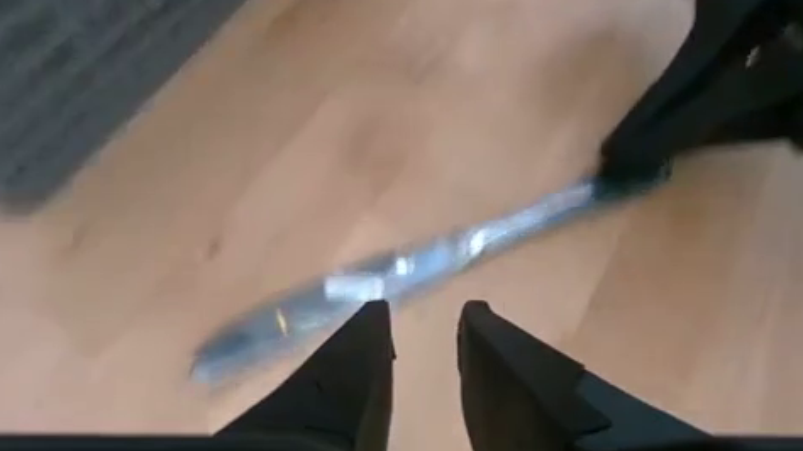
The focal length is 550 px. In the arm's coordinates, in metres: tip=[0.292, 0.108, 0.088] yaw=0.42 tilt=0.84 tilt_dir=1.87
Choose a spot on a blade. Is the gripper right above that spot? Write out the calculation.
Blade: pixel (392, 277)
Going straight down, the gripper lands at: (372, 409)
Gap right in the picture ~ 0.008 m
Gap up in the picture ~ 0.049 m
Picture right, in the arm's axes = (cos(yaw), sin(yaw)) = (cos(0.42), sin(0.42)) = (0.913, 0.408)
Picture up, in the arm's axes = (-sin(yaw), cos(yaw)) = (-0.408, 0.913)
Move = gap right * picture right + gap up * picture up = 0.008 * (0.913, 0.408) + 0.049 * (-0.408, 0.913) = (-0.013, 0.048) m
Target = tip + move = (0.292, 0.108) + (-0.013, 0.048) = (0.279, 0.156) m
Distance to move = sqrt((-0.013)**2 + 0.048**2) = 0.050 m
Lined up (within 0.02 m)? 0.050 >= 0.02, so no
